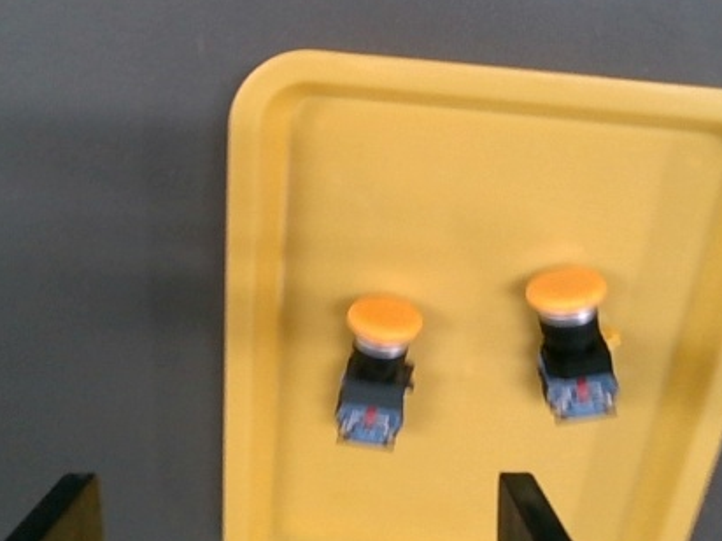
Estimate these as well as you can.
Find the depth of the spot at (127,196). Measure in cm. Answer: 36.5 centimeters
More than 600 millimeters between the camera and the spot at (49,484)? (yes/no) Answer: no
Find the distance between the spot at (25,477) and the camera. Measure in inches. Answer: 17.5 inches
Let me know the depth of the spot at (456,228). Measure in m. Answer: 0.359 meters
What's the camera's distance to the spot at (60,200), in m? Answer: 0.369 meters
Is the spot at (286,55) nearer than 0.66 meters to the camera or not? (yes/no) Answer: yes
